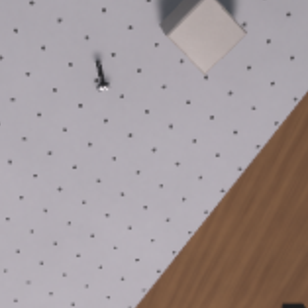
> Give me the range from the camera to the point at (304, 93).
roughly 35.3 centimeters
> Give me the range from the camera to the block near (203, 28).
roughly 30.5 centimeters
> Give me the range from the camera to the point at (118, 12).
roughly 32.5 centimeters
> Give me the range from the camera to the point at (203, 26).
roughly 30.4 centimeters
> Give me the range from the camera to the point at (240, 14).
roughly 33.3 centimeters
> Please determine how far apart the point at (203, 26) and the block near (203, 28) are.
roughly 0.1 centimeters
